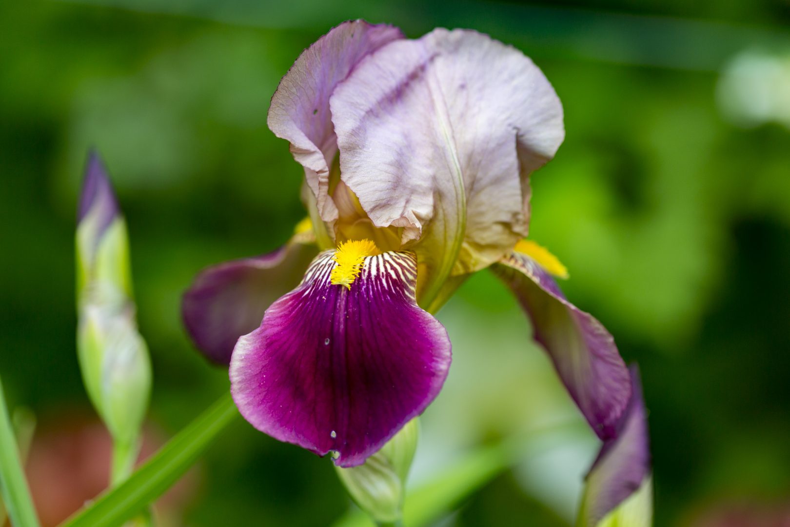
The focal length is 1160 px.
> What's the pale green bud sheath at 109,320's width in centimetres?
Something like 1.6 cm.
> Which has the lower depth value, the pale green bud sheath at 109,320 or the purple and white iris at 395,242?
The purple and white iris is closer.
> what's the real distance the pale green bud sheath at 109,320 to the purple and white iris at 395,242
I need it in centimetres.
Roughly 9.8 cm.
> What is the distance between the camera and the ruffled standard petal at 446,145 in centimetres?
Looks like 27.6 cm.
> What size is the pale green bud sheath at 109,320 along its longest edge in centimetres?
Estimated 9.4 cm.
